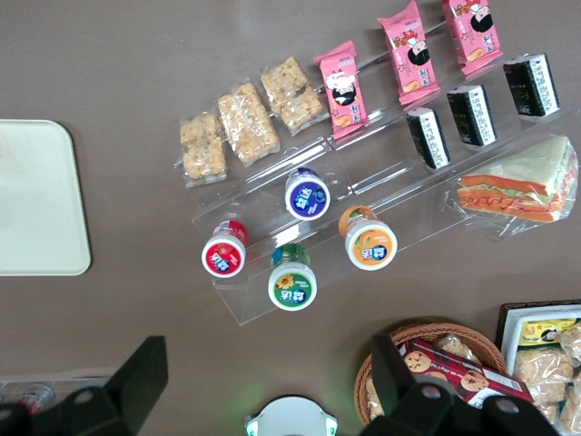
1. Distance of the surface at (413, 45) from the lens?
481 mm
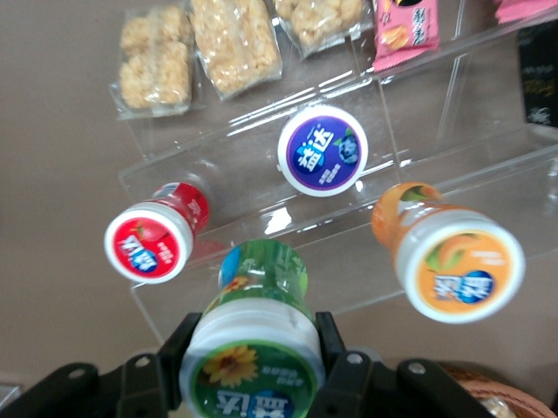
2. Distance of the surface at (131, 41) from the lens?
308 mm
